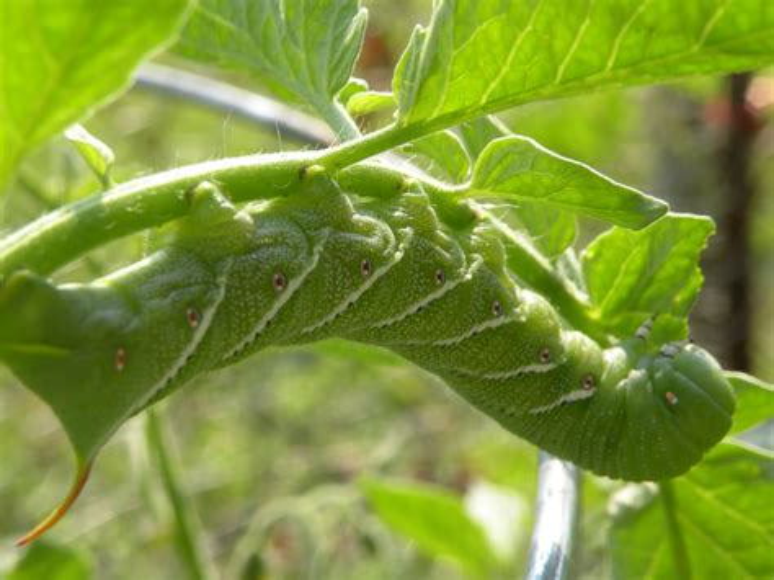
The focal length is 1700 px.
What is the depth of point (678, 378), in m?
0.23
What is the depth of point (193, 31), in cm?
20.5
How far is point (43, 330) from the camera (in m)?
0.17
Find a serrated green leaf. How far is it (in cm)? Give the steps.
Location: (557, 183)
Endpoints: (477, 160), (663, 213)
Apparent span = √((663 - 477)² + (213 - 160)²) = 193 px
Real span ≈ 2.1 cm
Distance from the camera = focal length × real span / apparent span = 1700 × 2.1 / 193 = 18.5 cm
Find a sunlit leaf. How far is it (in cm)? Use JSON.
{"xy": [92, 151], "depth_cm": 17.9}
